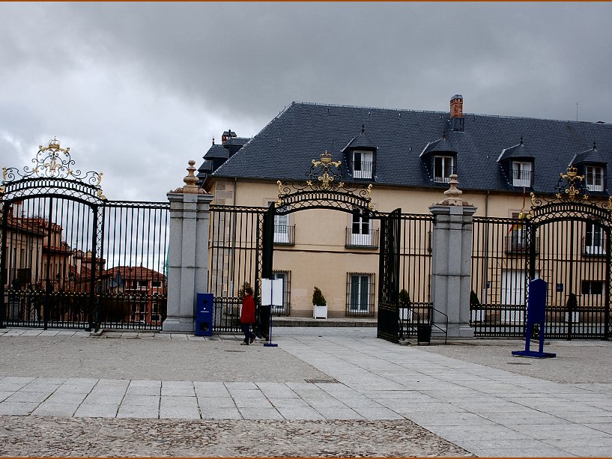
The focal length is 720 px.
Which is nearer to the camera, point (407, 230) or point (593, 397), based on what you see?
point (593, 397)

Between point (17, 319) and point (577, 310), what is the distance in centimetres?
1474

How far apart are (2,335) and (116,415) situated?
971cm

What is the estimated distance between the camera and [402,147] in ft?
123

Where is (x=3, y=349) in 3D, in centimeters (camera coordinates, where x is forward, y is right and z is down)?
(1349, -574, 227)

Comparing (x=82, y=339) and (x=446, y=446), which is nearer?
(x=446, y=446)

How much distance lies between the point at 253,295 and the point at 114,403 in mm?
10749

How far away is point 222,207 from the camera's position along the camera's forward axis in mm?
18038

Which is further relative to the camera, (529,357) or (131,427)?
(529,357)

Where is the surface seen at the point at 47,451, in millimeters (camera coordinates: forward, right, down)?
(6064, -2200, 1893)

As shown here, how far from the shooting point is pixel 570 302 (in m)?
19.5

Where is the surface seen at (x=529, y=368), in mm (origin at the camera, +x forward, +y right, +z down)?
(13427, 4186, 2590)

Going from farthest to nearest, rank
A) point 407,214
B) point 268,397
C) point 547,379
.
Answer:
1. point 407,214
2. point 547,379
3. point 268,397

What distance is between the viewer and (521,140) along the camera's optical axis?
38329 millimetres

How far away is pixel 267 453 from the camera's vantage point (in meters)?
6.31

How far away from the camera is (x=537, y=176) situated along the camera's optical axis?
37712mm

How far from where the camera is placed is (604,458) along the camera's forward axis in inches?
249

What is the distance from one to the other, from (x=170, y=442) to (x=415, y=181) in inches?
1195

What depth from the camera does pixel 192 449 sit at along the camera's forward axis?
20.7 feet

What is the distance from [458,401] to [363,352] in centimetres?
628

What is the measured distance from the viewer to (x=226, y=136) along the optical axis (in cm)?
4501

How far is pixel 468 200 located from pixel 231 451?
102ft

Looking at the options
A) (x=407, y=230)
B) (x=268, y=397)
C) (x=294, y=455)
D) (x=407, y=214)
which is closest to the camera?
(x=294, y=455)
